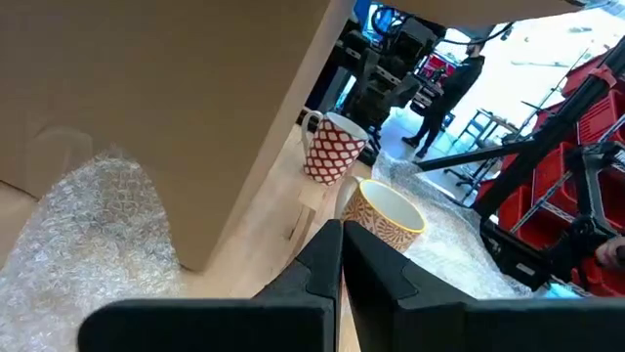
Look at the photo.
### In the camera frame (x right, y down, z forward), what are the coordinates of the mug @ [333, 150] if the origin is placed at the point where the gripper's fingertips meet? Use cm.
[1.9, -6.6, 39.3]

